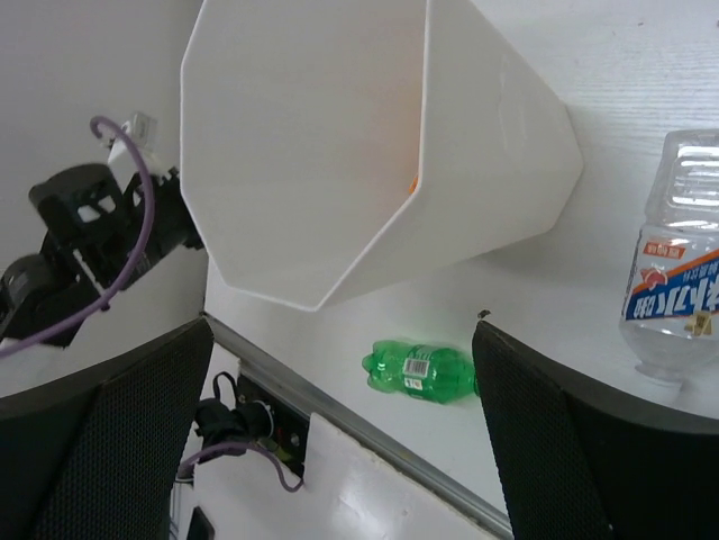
Taken left-right from the claw, the green bottle is located 0.081 m right.
Counting only the direction the gripper points, the green bottle is ahead of the jaw tips by 0.128 m.
